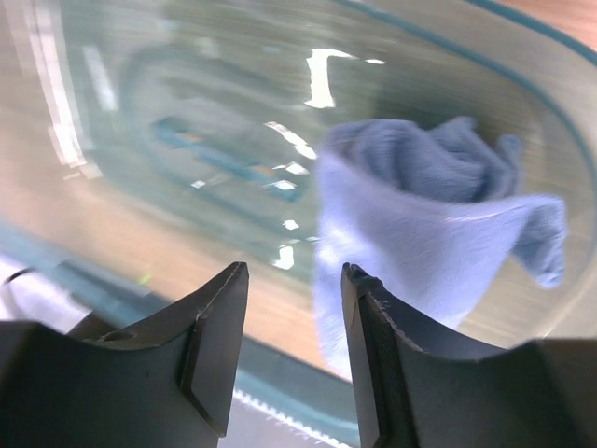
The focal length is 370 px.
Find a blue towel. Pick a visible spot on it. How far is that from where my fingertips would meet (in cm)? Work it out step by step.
Where the fingertips would meet: pixel (293, 267), depth ≈ 14.9 cm
Blue towel: pixel (422, 205), depth ≈ 12.2 cm
Forward = object depth − fingertip depth = 12.2 − 14.9 = -2.7 cm
Right of the fingertips ≈ 4.4 cm
Down from the fingertips ≈ -2.4 cm
Distance = √(forward² + right² + down²) = √((-2.7)² + 4.4² + (-2.4)²) = 5.7 cm
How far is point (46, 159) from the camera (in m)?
0.32
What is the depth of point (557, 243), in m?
0.12
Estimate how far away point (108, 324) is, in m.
0.38
